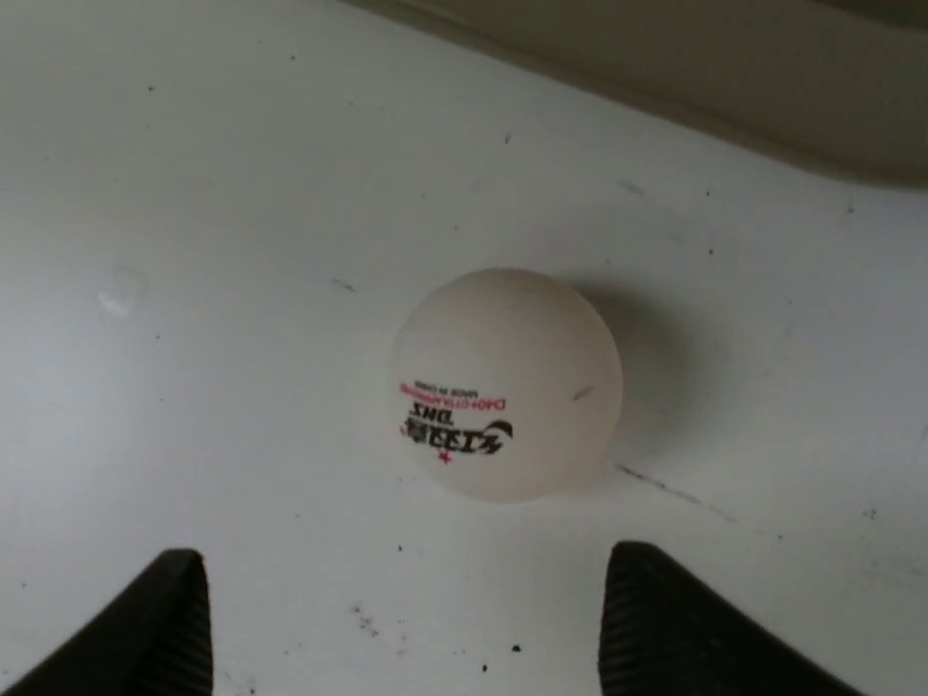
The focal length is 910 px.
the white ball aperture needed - 3.8 cm
